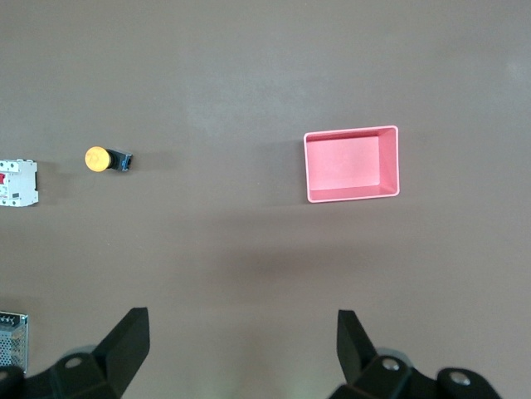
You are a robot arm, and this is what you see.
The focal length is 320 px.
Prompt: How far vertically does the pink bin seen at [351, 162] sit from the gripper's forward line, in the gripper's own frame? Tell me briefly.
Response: That's 8.0 centimetres up, gripper frame.

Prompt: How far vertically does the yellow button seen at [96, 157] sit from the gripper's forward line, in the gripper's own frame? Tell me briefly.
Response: That's 8.8 centimetres up, gripper frame.

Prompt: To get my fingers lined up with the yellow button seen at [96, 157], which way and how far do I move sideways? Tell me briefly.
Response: I'd say 25.0 centimetres to the left.

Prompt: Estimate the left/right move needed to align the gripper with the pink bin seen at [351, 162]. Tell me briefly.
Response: That's 16.2 centimetres to the right.

